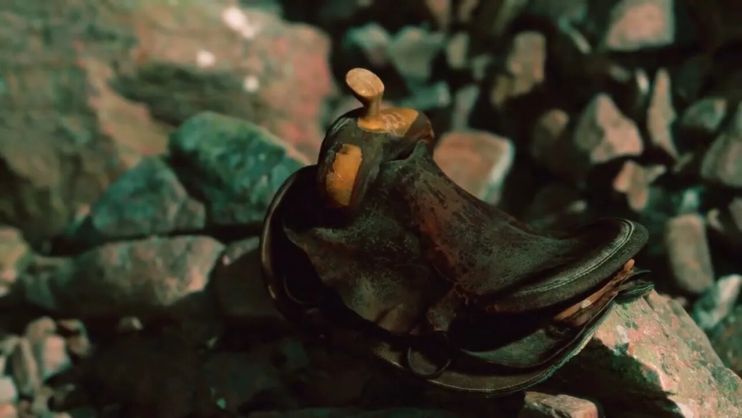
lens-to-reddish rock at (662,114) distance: 7 ft
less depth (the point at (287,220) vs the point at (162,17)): the point at (287,220)
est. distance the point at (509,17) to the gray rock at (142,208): 3 ft
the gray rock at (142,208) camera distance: 7 ft
